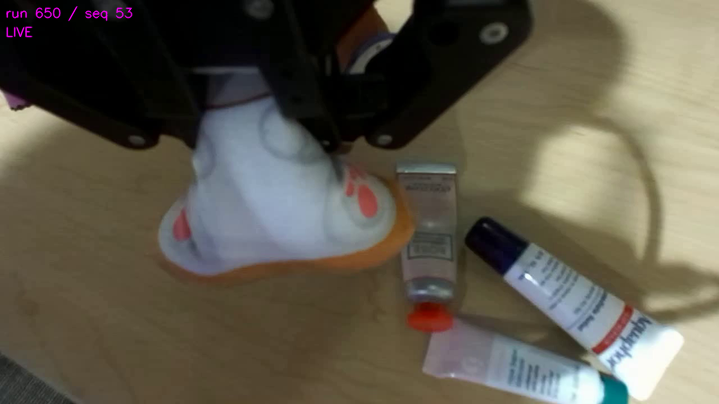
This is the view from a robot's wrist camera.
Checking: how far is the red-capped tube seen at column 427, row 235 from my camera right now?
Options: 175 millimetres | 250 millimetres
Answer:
175 millimetres
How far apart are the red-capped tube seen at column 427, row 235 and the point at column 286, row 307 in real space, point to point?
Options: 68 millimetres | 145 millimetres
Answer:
68 millimetres
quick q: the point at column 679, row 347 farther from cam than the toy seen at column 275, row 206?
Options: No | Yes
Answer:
Yes
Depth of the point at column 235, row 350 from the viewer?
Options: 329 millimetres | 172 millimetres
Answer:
172 millimetres
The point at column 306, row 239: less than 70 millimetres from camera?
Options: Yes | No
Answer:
No
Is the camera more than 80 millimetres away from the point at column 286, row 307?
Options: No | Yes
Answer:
Yes
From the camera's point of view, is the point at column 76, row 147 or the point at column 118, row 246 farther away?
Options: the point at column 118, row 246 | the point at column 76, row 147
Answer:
the point at column 76, row 147
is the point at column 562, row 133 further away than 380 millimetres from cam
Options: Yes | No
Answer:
No
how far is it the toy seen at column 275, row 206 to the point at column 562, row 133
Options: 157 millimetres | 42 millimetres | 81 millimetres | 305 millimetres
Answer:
157 millimetres
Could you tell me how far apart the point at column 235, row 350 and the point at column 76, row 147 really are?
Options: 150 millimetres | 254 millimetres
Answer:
150 millimetres
